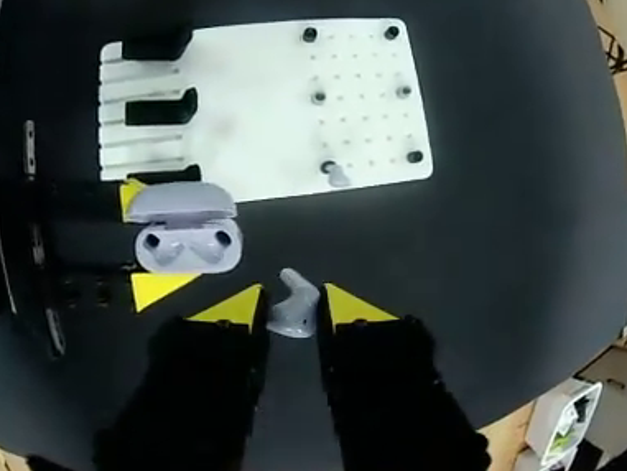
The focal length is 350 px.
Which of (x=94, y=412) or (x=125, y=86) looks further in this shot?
(x=94, y=412)

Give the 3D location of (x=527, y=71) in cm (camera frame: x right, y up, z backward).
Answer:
(25.3, 17.6, -31.6)

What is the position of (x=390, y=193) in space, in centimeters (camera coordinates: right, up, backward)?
(6.9, 3.6, -30.4)

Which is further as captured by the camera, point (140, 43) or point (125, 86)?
point (125, 86)

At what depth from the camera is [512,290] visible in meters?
0.34

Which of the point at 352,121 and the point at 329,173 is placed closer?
the point at 329,173

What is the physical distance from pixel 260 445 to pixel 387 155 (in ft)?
1.04

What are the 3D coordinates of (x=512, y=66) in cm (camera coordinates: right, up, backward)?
(22.8, 17.8, -31.2)

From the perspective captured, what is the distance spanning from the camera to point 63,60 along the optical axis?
0.24 m

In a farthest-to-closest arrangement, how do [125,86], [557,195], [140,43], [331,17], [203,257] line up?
[557,195], [331,17], [125,86], [140,43], [203,257]

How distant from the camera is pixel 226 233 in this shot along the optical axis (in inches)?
5.91

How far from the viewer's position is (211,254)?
150mm

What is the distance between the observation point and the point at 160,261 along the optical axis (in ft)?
0.48

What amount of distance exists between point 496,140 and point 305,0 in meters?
0.24

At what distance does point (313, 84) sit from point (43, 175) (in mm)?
272

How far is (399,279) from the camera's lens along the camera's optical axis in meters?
0.32

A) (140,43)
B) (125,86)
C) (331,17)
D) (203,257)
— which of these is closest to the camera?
(203,257)

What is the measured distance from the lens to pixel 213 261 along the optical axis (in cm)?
15.1

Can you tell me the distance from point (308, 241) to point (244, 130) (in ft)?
0.35

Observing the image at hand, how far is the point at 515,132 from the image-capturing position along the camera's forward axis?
31.9cm

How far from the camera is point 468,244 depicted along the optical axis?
322 millimetres

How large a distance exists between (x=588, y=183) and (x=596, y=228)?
0.06 meters

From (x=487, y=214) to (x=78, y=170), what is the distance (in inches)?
15.62
